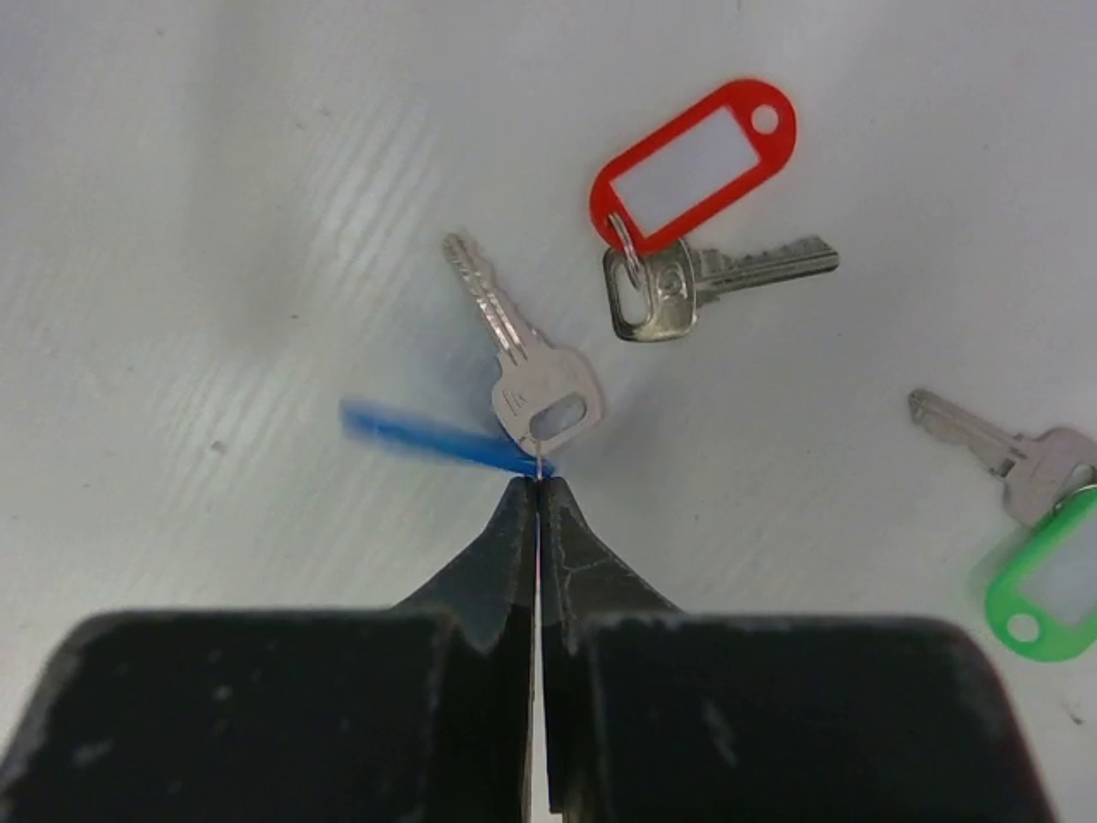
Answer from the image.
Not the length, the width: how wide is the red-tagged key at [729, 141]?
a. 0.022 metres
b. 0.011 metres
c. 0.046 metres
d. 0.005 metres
a.
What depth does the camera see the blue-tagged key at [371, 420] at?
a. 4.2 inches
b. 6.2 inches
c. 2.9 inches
b.
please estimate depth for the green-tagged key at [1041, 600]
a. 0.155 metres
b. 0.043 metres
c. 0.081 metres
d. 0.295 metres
a.
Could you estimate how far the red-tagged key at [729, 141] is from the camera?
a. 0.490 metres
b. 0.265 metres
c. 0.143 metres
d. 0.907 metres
c.
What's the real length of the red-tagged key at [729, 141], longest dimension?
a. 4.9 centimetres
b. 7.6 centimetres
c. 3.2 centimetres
a.
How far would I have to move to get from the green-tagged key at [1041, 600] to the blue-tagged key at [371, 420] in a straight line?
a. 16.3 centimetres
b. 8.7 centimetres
a.
